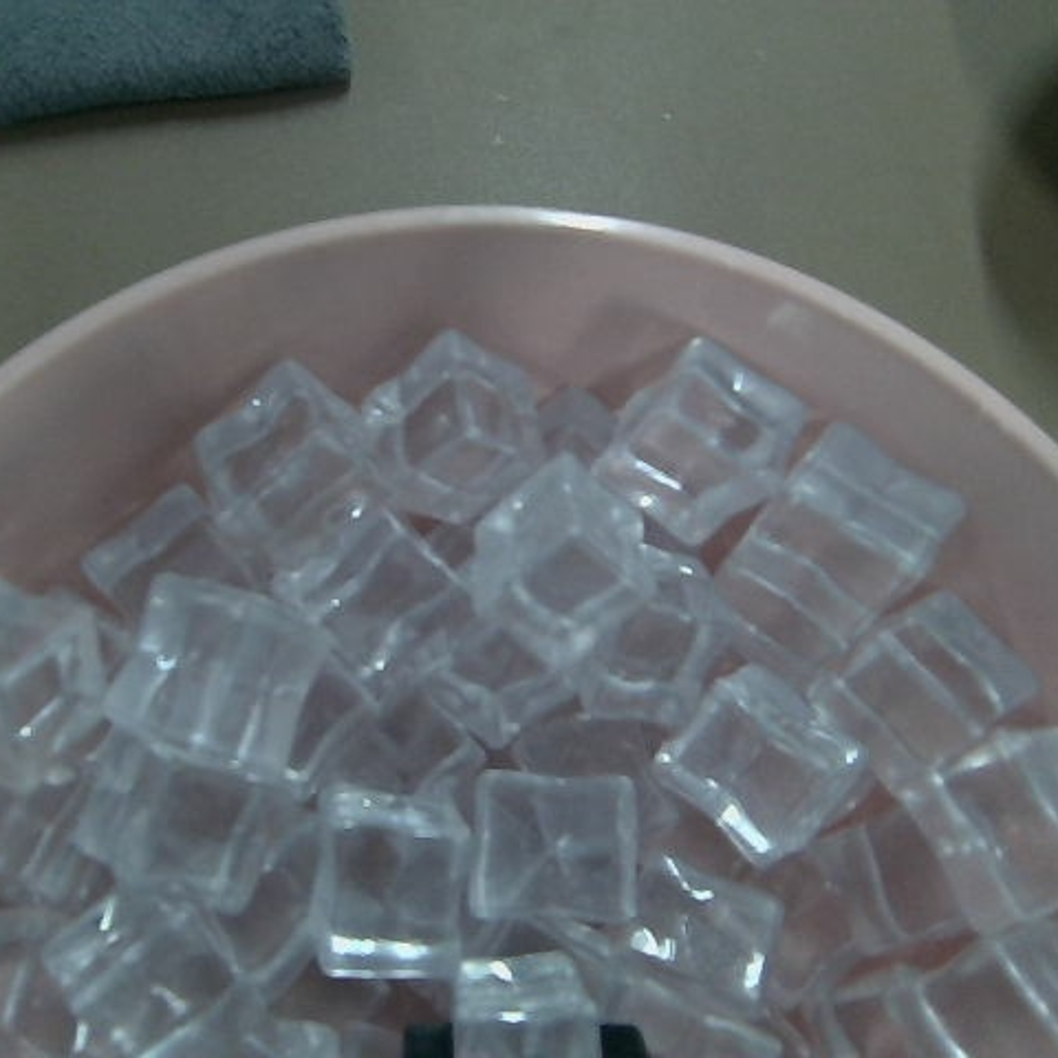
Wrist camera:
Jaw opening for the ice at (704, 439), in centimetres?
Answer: approximately 2.7 cm
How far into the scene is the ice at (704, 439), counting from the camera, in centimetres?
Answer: approximately 16.5 cm
